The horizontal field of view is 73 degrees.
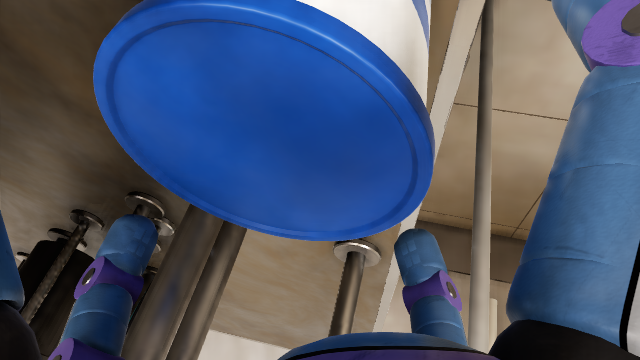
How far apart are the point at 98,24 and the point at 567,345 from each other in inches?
13.24

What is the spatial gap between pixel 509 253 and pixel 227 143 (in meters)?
1.795

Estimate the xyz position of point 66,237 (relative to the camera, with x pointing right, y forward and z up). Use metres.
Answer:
(-0.383, 0.660, -0.087)

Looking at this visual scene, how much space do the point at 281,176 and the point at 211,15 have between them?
74 mm

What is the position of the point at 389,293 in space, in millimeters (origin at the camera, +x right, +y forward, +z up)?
(89, 561, -146)

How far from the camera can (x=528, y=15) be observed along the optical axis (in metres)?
1.029

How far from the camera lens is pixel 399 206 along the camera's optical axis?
0.172 meters

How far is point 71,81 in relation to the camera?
36.2 cm

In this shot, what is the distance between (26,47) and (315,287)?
1.407 feet

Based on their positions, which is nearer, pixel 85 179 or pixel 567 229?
pixel 567 229

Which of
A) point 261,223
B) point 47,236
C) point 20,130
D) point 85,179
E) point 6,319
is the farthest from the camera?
point 47,236

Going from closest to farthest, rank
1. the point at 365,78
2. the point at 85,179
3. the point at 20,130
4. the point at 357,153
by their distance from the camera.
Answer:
the point at 365,78
the point at 357,153
the point at 20,130
the point at 85,179

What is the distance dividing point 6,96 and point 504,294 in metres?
1.679

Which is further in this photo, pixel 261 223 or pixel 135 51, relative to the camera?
pixel 261 223

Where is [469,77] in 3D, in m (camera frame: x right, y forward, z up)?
(0.414, 1.208, 0.284)

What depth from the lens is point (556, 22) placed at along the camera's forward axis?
40.41 inches

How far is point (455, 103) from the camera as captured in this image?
1.294m

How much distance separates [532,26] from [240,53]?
1.113 m

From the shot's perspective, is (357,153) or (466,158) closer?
(357,153)

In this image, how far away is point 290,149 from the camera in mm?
161

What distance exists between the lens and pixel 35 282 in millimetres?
551

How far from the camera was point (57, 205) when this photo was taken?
588 mm

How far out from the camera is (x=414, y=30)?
15.9cm
